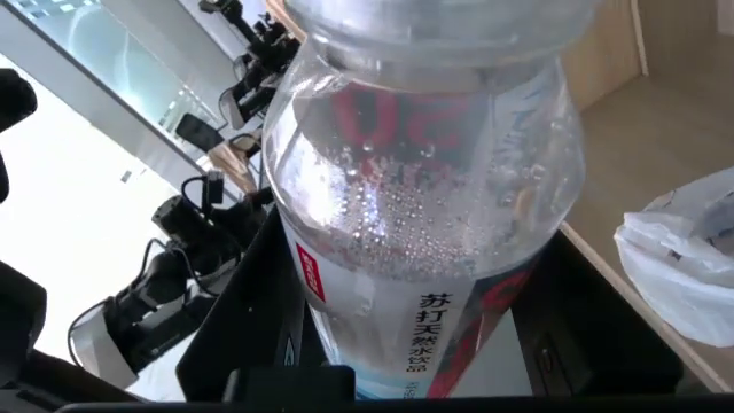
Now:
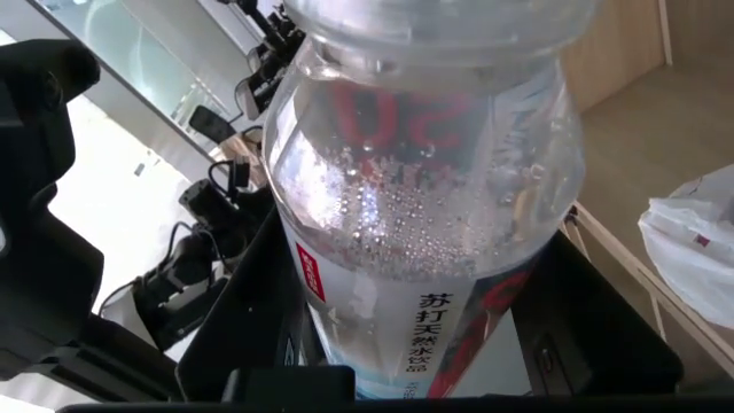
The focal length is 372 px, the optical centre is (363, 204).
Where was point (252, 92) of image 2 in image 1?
[237, 101]
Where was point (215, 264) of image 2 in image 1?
[189, 282]
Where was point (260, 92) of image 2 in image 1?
[245, 101]
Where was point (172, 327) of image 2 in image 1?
[146, 347]
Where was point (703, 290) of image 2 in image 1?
[677, 306]
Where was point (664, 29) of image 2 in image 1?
[640, 42]
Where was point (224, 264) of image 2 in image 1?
[198, 282]
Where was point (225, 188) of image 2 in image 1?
[198, 205]
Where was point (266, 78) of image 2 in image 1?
[250, 87]
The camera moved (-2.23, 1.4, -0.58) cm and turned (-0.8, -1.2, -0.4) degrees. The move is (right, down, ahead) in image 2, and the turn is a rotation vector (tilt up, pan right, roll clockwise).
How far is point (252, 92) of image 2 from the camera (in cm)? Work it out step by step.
In image 1: (237, 101)
Lens distortion: small
Without the rotation = (237, 101) rotated by (0.8, 1.2, 0.4) degrees = (246, 95)
Shift in x = 246 - 252 = -6 px, too small to triangulate
Depth by eye ≈ 136.2 cm
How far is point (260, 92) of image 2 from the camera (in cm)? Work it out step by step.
In image 1: (245, 101)
Lens distortion: small
Without the rotation = (245, 101) rotated by (0.8, 1.2, 0.4) degrees = (254, 95)
Shift in x = 254 - 260 = -6 px, too small to triangulate
Depth by eye ≈ 136.4 cm
